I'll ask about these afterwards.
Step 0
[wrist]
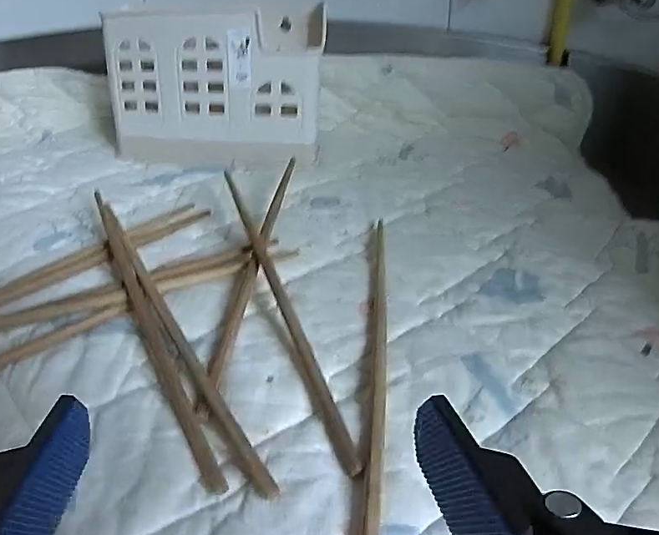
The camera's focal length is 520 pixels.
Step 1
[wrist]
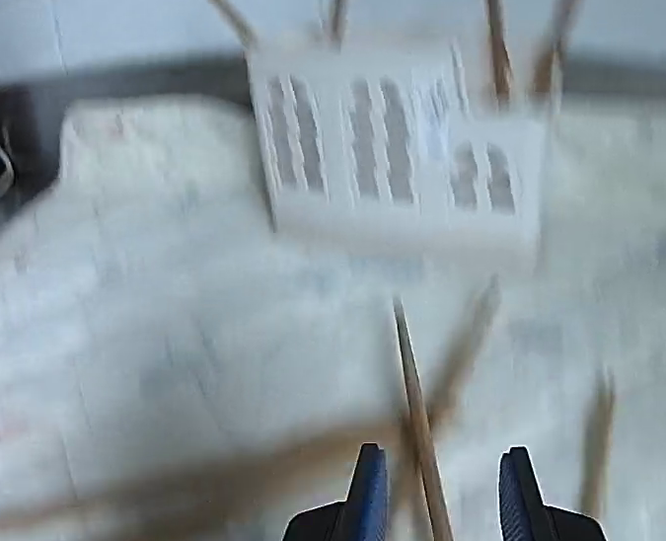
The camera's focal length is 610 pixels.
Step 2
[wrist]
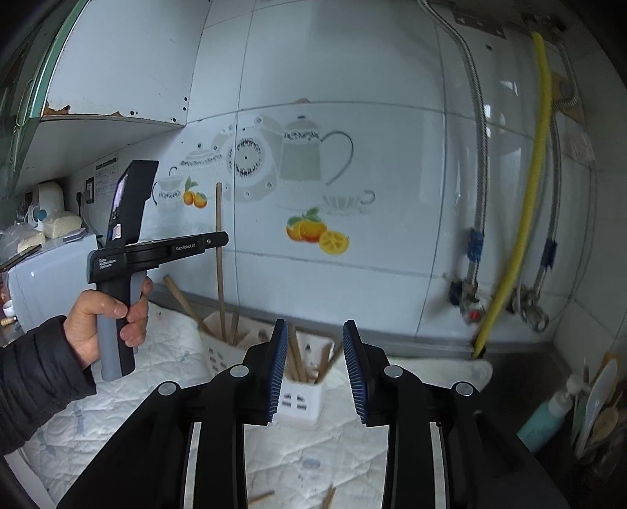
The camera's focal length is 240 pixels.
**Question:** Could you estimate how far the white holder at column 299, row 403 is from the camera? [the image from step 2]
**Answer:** 298 mm

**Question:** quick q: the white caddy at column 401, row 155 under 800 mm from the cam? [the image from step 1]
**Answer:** Yep

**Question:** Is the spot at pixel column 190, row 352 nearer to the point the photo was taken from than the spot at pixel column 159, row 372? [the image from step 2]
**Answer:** Nope

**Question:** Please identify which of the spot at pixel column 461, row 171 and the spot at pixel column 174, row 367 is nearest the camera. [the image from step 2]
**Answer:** The spot at pixel column 461, row 171

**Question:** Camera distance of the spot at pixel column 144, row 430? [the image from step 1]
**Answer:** 289 mm

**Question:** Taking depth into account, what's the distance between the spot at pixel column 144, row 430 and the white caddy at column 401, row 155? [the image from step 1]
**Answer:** 211 mm

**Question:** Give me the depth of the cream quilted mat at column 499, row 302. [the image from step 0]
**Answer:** 301 mm

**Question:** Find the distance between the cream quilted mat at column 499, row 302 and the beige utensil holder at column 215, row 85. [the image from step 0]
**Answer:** 281 mm

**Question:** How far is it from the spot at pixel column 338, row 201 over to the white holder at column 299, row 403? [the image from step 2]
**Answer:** 296 mm

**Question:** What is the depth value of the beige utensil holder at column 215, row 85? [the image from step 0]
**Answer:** 404 mm

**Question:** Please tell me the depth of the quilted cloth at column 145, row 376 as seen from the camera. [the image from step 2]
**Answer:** 356 mm

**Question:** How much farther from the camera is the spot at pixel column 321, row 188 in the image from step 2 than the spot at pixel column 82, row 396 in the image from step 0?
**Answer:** 120 mm

